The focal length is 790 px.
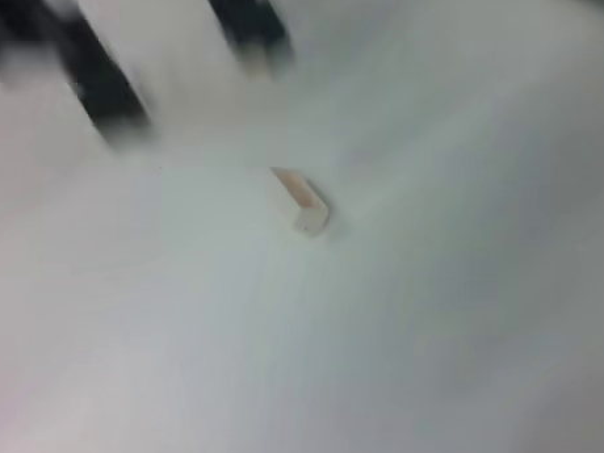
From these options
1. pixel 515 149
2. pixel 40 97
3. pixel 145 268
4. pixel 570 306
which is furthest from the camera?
pixel 40 97

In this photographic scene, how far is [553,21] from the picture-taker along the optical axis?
1.087ft

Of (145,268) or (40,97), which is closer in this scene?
(145,268)

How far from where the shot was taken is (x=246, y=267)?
338 mm

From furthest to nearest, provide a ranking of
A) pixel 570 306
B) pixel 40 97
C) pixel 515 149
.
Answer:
pixel 40 97, pixel 515 149, pixel 570 306

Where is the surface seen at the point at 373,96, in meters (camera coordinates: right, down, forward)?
(0.032, -0.059, 0.357)

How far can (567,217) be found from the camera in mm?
281

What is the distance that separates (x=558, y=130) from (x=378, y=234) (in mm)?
80

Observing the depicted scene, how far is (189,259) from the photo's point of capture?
0.356 meters

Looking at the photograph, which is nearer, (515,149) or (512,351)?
(512,351)

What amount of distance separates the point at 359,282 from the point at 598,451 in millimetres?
107

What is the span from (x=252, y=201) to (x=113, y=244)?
76 mm

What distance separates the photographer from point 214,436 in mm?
301

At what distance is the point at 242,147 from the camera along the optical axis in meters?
0.379

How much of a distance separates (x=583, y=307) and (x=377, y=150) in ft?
0.379

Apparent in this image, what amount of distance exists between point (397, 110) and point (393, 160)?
27 millimetres

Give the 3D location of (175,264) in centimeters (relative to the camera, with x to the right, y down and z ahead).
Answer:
(-5.6, 1.7, 35.8)

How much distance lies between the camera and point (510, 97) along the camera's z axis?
32.0 centimetres

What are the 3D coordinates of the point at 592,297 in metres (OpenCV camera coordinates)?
(0.096, 0.024, 0.261)

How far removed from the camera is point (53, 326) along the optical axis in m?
0.374

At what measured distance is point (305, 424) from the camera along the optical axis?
0.937ft

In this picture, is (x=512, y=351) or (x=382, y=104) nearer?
(x=512, y=351)

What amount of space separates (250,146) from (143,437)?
14.0 cm
